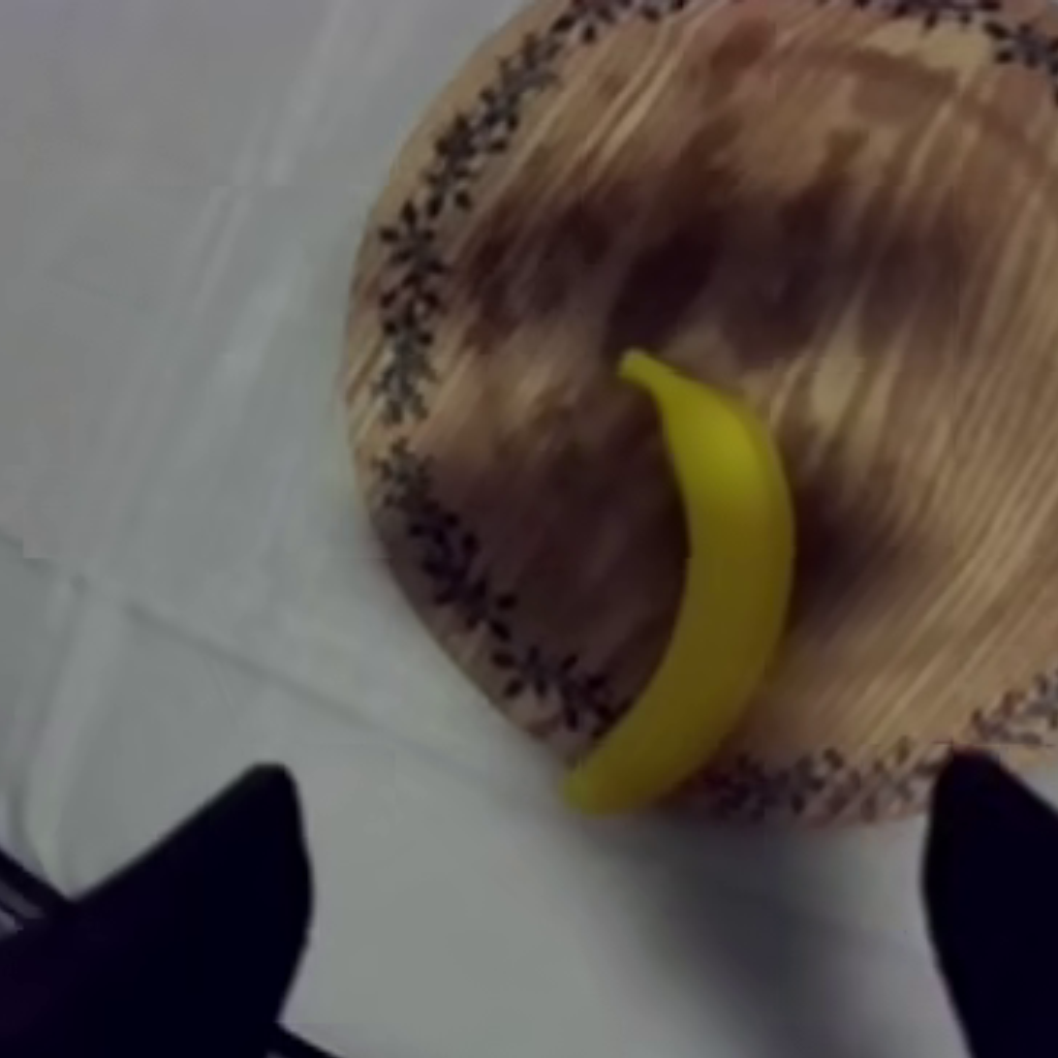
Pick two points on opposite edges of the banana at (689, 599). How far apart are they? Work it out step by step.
Actual size: about 12.7 cm
Opposite edges: (664, 795), (717, 392)
Size in pixels = sqrt((717 - 664)^2 + (795 - 392)^2) = 406 px
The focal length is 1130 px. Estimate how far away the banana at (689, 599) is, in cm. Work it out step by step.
Distance = focal length * actual size / size in pixels = 1130 * 12.7 / 406 = 35.3 cm
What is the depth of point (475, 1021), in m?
0.392
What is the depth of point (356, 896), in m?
0.394
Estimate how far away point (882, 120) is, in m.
0.355
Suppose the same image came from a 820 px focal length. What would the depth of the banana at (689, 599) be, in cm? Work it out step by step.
Distance = focal length * actual size / size in pixels = 820 * 12.7 / 406 = 25.7 cm
